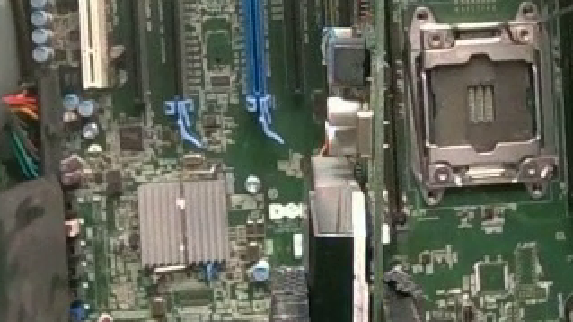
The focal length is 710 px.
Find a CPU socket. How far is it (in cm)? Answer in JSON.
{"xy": [480, 87], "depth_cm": 36.9}
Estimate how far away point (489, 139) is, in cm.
36.9
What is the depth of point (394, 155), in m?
0.367
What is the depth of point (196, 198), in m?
0.361
